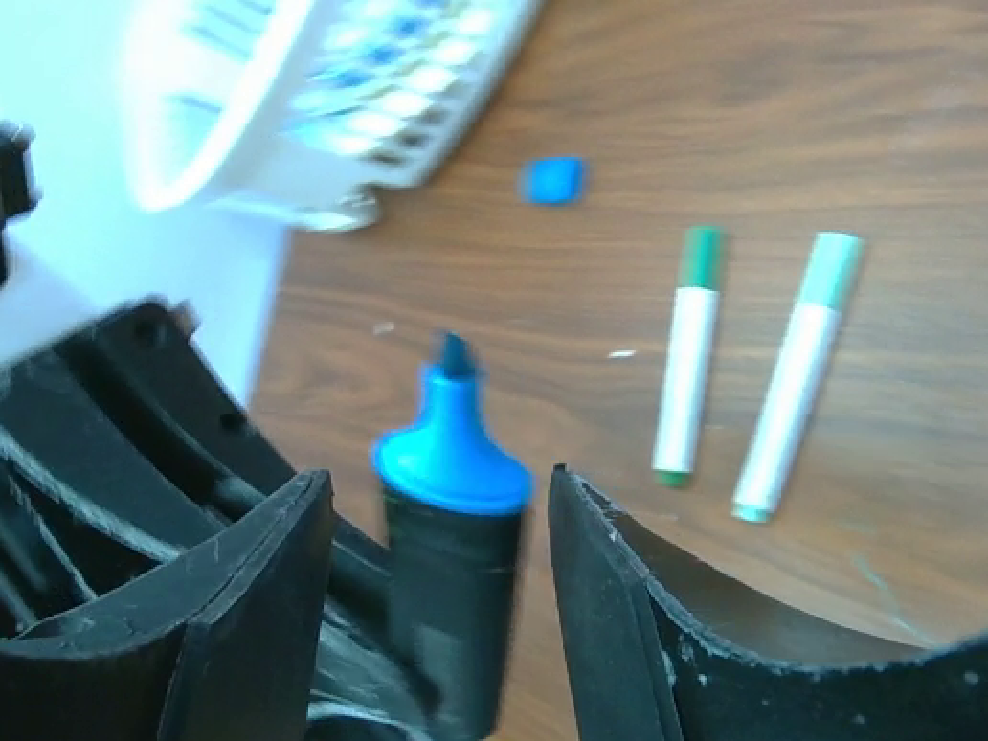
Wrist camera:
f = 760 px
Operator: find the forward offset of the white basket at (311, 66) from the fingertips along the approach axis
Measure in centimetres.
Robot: 34.4 centimetres.
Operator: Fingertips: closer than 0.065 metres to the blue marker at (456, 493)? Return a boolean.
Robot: True
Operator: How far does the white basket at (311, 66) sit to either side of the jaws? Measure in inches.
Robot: Left 3.0 inches.
